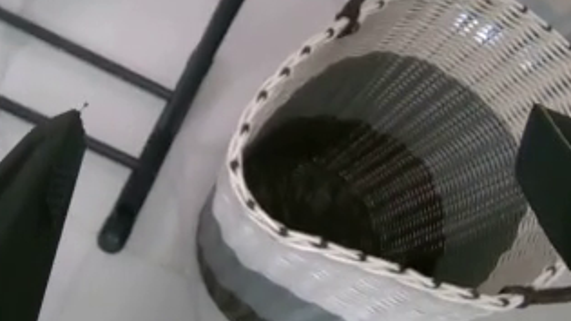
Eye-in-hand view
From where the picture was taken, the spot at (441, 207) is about 92.4 cm away.
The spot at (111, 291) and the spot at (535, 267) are 54.2 cm apart.
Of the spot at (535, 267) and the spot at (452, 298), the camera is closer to the spot at (452, 298).
